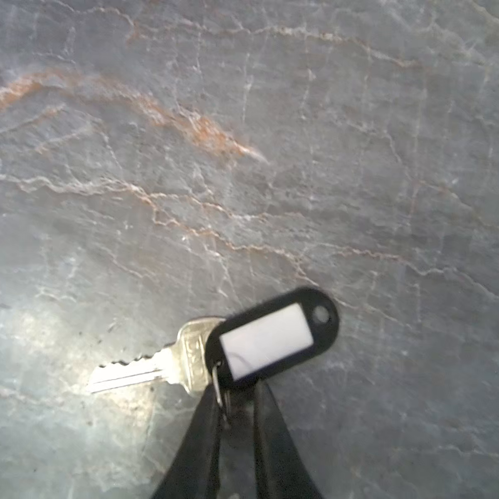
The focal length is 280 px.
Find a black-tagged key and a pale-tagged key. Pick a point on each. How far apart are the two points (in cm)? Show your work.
Black-tagged key: pixel (286, 329), depth ~ 9.7 cm
Pale-tagged key: pixel (175, 364), depth ~ 9.8 cm
Gap across the image ~ 4.1 cm
Depth gap = 9.8 - 9.7 = 0.1 cm
Distance = sqrt(gap across the image**2 + depth gap**2) = sqrt(4.1**2 + 0.1**2) = 4.1 cm
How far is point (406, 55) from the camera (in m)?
0.109
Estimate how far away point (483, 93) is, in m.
0.108
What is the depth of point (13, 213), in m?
0.104
